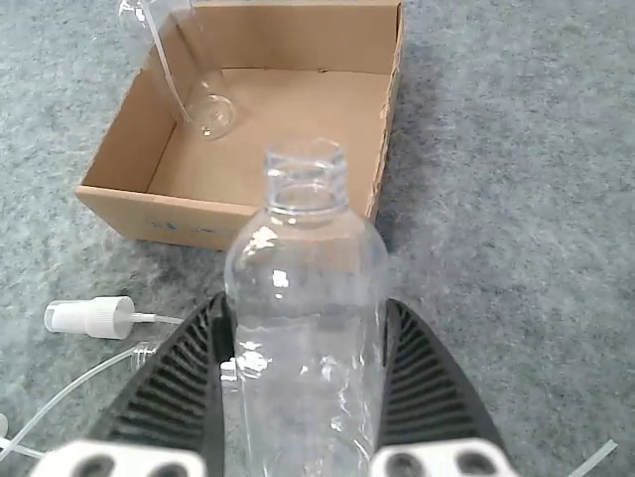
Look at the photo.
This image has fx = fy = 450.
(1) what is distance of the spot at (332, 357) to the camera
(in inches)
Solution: I'd estimate 5in.
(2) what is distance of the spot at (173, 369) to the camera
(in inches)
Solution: I'd estimate 4in.
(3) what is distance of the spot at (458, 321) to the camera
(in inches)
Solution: I'd estimate 9in.
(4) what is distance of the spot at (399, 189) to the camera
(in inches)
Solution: I'd estimate 10in.
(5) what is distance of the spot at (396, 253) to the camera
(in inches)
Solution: I'd estimate 10in.
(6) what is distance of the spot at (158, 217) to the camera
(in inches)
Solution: I'd estimate 9in.
